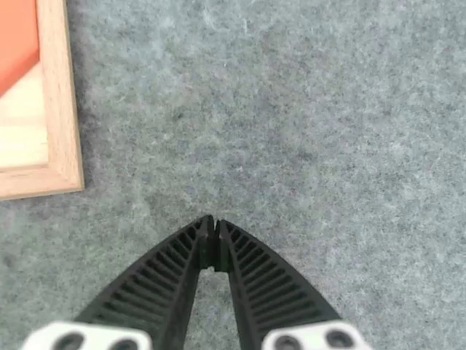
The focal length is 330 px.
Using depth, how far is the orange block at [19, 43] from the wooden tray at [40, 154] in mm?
44 mm.
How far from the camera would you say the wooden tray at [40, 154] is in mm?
131 mm.
